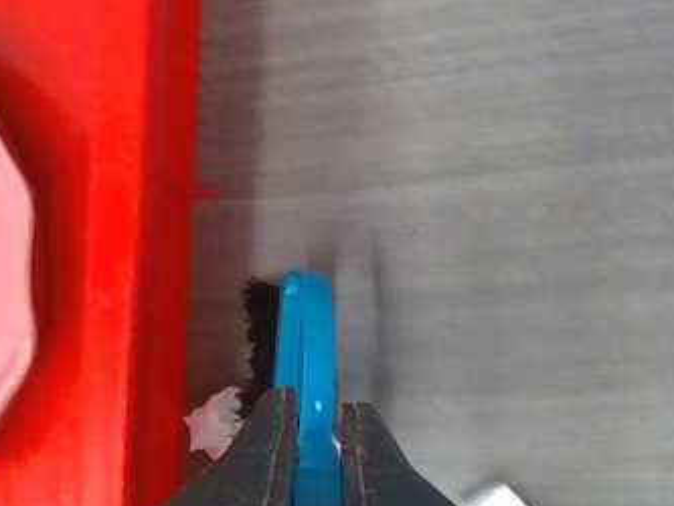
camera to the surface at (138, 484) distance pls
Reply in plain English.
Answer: In this image, the depth of the surface at (138, 484) is roughly 23.8 centimetres.
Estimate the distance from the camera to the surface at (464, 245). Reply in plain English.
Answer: The distance between the lens and the surface at (464, 245) is 24.8 centimetres.
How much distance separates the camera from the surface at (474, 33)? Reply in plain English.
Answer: The surface at (474, 33) is at a depth of 25.0 centimetres.
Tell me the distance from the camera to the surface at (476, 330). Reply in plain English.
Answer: The distance between the camera and the surface at (476, 330) comes out to 24.5 centimetres.
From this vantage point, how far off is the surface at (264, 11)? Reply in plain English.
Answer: From where the picture was taken, the surface at (264, 11) is about 26.6 centimetres away.
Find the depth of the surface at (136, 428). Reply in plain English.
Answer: The surface at (136, 428) sits 23.7 centimetres from the camera.
